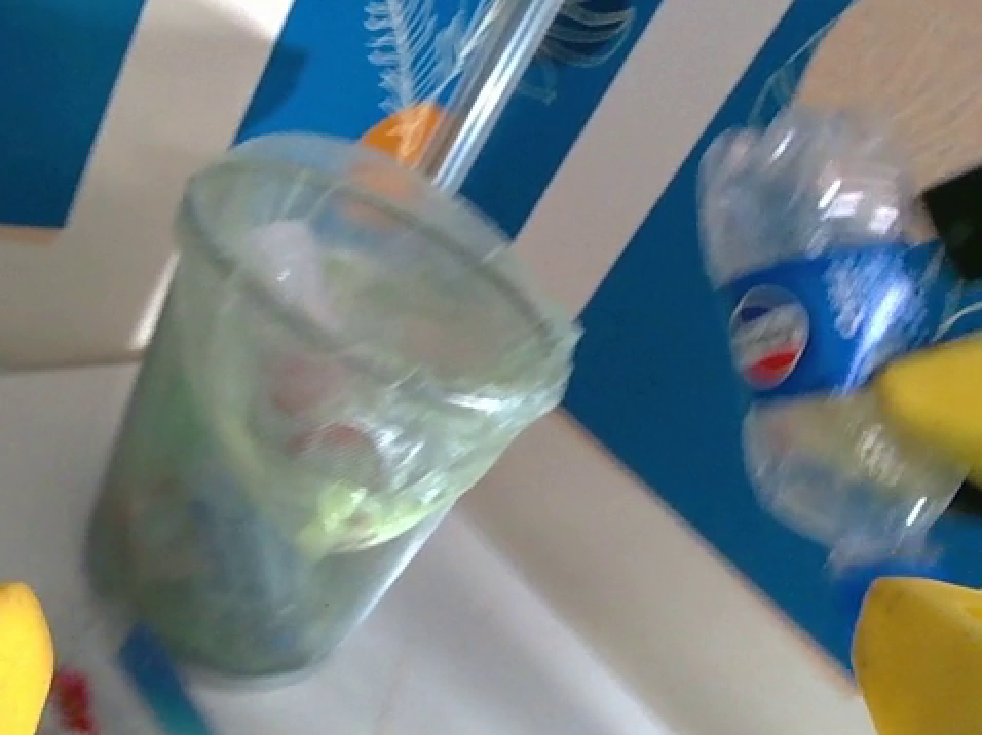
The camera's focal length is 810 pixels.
Which side would I find the blue label near (816, 323) on relative to my fingers, left or right? Reply in plain English.
Answer:
Should be right.
How far forward along the approach axis does the blue label near (816, 323) sit relative to the gripper's fingertips? [centimetres] Reply in plain English.
Answer:
14.5 cm along the approach axis.
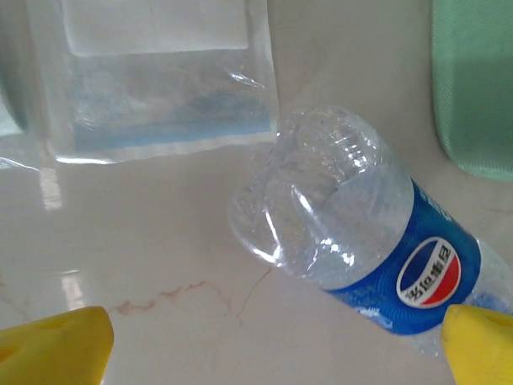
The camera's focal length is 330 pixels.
Which side would I find the bottle near (392, 228) on relative to my fingers, left or right? Reply in plain English.
Answer:
Should be right.
How far forward along the approach axis does the bottle near (392, 228) sit relative to the gripper's fingertips? [centimetres] Reply in plain English.
Answer:
2.3 cm along the approach axis.
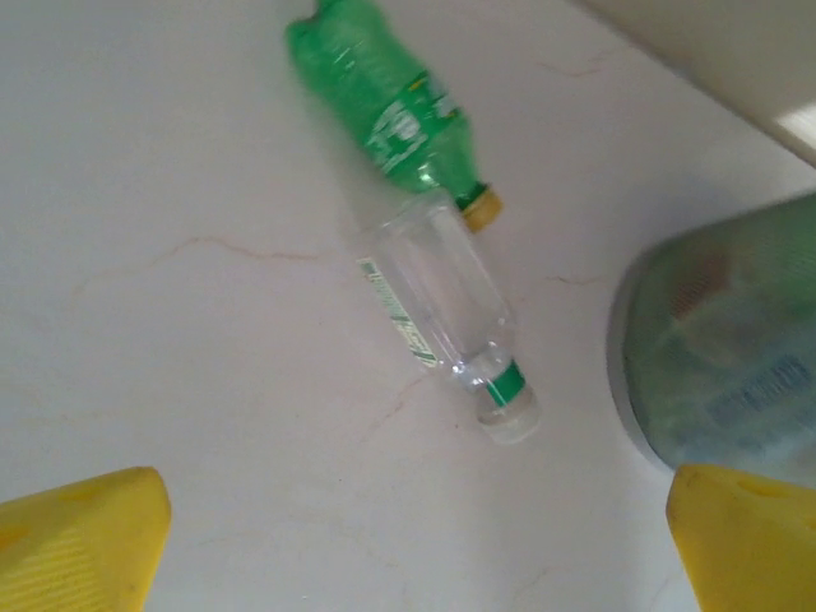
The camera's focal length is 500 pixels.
How far forward along the approach axis does the green bottle near (400, 115) sit relative to the gripper's fingertips? [centimetres] Reply in plain English.
Answer:
22.5 cm along the approach axis.
